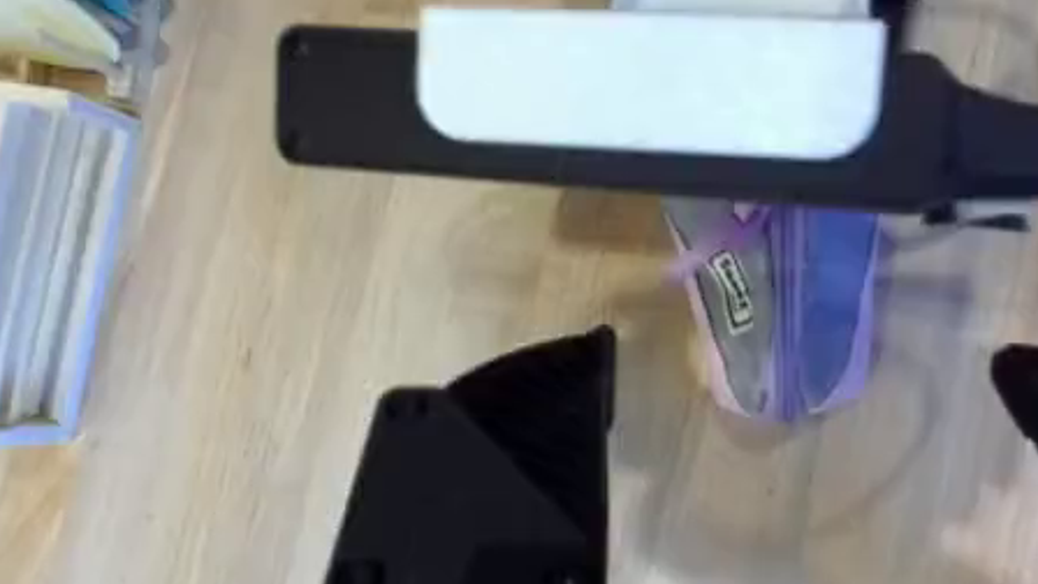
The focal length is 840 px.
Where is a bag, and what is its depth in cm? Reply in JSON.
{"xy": [775, 269], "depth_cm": 33.4}
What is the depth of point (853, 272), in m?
0.361
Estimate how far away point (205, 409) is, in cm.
46.0
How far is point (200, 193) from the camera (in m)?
0.471
